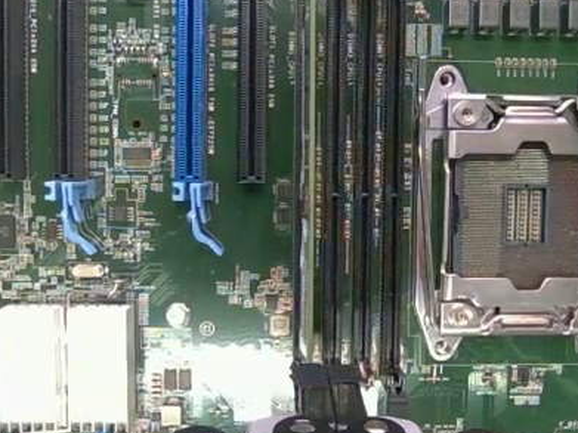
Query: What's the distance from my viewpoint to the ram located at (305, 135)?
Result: Approximately 19.9 cm
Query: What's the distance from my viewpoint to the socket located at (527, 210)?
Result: Approximately 20.0 cm
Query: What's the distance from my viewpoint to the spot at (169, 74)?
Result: Approximately 19.9 cm
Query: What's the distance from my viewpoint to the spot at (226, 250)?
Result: Approximately 20.3 cm
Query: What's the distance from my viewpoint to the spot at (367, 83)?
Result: Approximately 19.8 cm
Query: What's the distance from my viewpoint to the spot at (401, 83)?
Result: Approximately 19.7 cm
